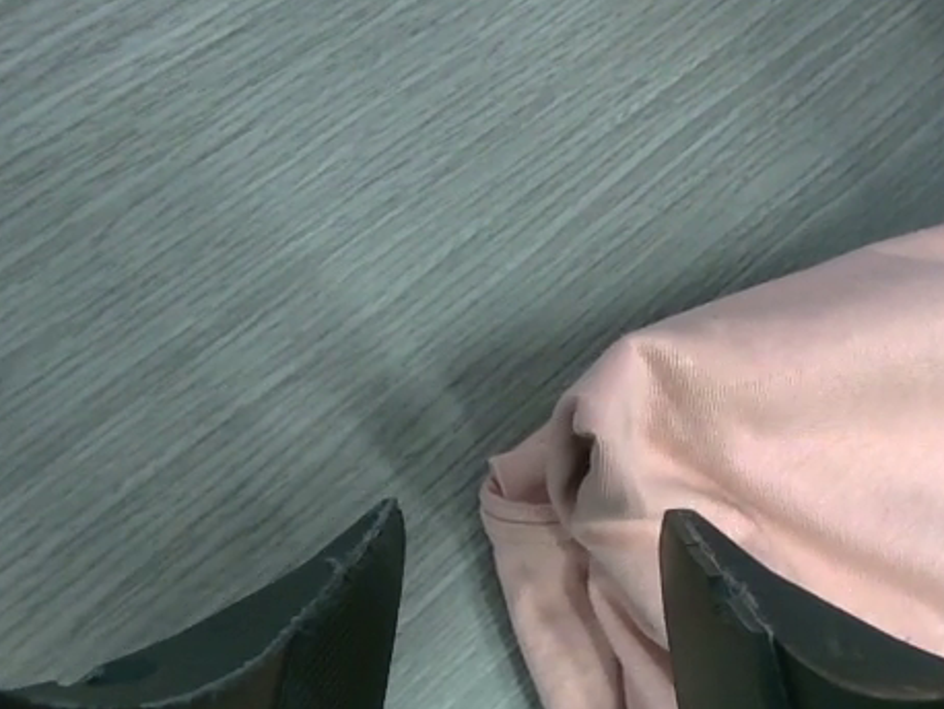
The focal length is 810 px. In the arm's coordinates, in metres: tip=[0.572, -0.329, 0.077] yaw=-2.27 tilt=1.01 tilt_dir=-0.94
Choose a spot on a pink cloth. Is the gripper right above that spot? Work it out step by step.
Pink cloth: at (932, 423)
Where the gripper would land: (464, 516)
Offset right in the picture ≈ 0.116 m
Offset up in the picture ≈ 0.024 m
Picture right, in the arm's axes = (cos(yaw), sin(yaw)) = (cos(-2.27), sin(-2.27)) = (-0.644, -0.765)
Picture up, in the arm's axes = (-sin(yaw), cos(yaw)) = (0.765, -0.644)
Move = offset right × picture right + offset up × picture up = 0.116 × (-0.644, -0.765) + 0.024 × (0.765, -0.644) = (-0.056, -0.104) m
Goal = tip + move = (0.572, -0.329) + (-0.056, -0.104) = (0.516, -0.433) m
Distance to move = √((-0.056)² + (-0.104)²) = 0.118 m
Lined up (within 0.02 m)? 0.118 ≥ 0.02, so no
